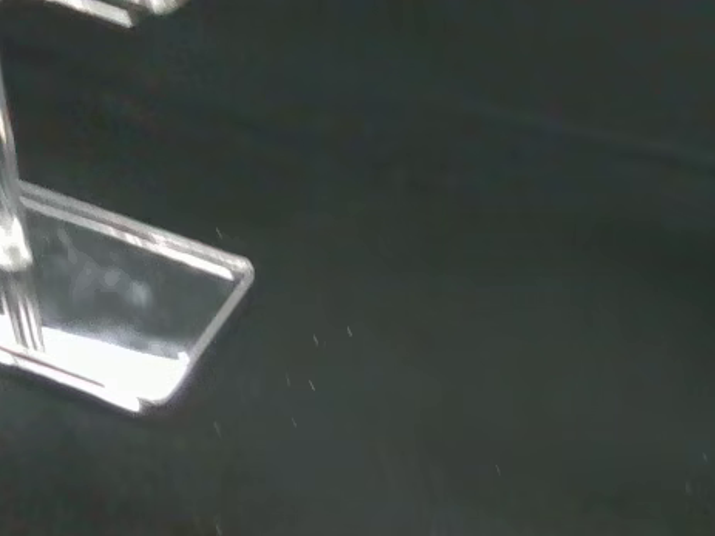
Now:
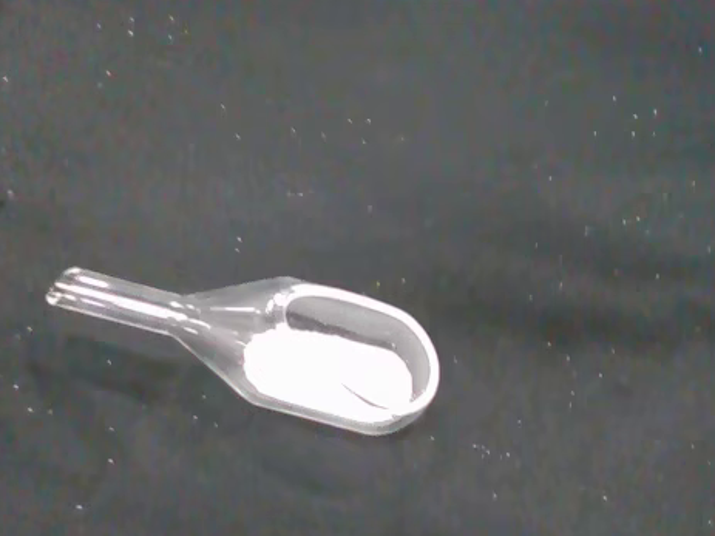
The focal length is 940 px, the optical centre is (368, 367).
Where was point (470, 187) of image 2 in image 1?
[580, 535]
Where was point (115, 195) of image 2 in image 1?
[296, 533]
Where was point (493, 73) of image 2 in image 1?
[599, 426]
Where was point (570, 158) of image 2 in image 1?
[664, 510]
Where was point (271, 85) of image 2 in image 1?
[418, 434]
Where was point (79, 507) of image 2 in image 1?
out of view
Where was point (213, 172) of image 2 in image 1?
[372, 513]
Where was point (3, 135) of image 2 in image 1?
[213, 476]
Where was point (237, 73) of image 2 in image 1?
[392, 422]
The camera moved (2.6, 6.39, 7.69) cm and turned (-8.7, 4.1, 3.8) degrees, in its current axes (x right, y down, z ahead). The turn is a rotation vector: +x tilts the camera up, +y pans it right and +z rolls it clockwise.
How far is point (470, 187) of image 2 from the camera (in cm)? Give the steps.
Match in image 1: (580, 535)
Lens distortion: small
With the camera's turn undone = (580, 535) rotated by (8.7, -4.1, -3.8) degrees = (513, 378)
Disparity in y = 378 - 187 = 191 px
Pixels from centre = 378 - 367 = 11 px
Depth = (focal length * move down - pixels from centre * move ahead) / disparity = (940 * 6.39 - 11 * 7.69) / 191 = (6006.6 - 84.59) / 191 = 5922.01 / 191 = 31.0 cm
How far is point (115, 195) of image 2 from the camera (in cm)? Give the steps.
Match in image 1: (296, 533)
Lens distortion: small
With the camera's turn undone = (296, 533) rotated by (8.7, -4.1, -3.8) degrees = (236, 396)
Disparity in y = 396 - 195 = 201 px
Pixels from centre = 396 - 367 = 29 px
Depth = (focal length * move down - pixels from centre * move ahead) / disparity = (940 * 6.39 - 29 * 7.69) / 201 = (6006.6 - 223.01) / 201 = 5783.59 / 201 = 28.8 cm
